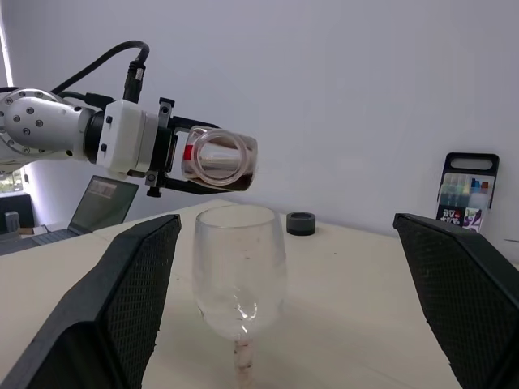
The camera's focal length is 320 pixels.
Q1. If I put my fingers on the left side of the laptop, from the camera's view, are they between the laptop and the bottle near [219, 160]?
(1) no
(2) yes
A1. 1

Q2. From the camera's view, a person staring at the bottle near [219, 160] hears 'look at the laptop'. Which way do they turn, left or right?
(1) left
(2) right
A2. 1

Q3. Relative to the laptop, does the bottle near [219, 160] belong to the background or the foreground of the shot?
(1) the background
(2) the foreground
A3. 2

Q4. Assuming they are the same real size, which would fill more of this camera's frame, the laptop or the bottle near [219, 160]?
(1) the laptop
(2) the bottle
A4. 2

